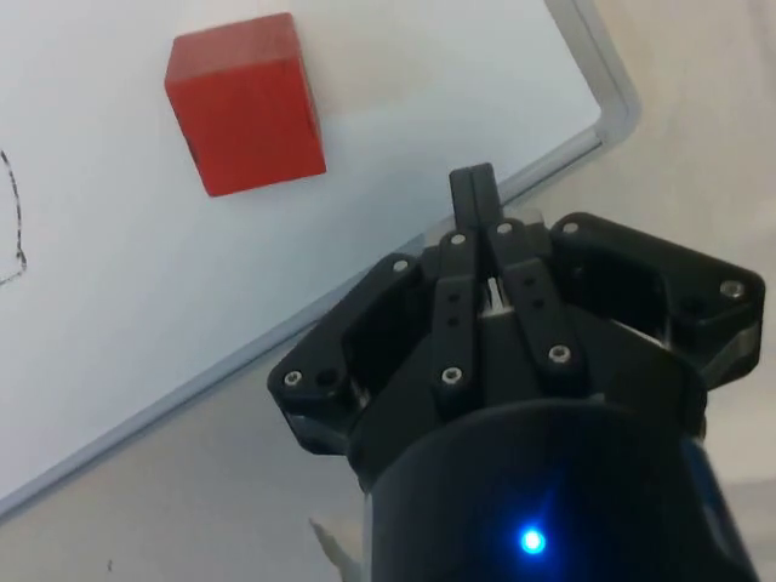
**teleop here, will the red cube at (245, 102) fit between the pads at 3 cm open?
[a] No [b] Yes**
[a]

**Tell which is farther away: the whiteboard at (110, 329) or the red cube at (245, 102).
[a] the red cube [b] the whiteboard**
[b]

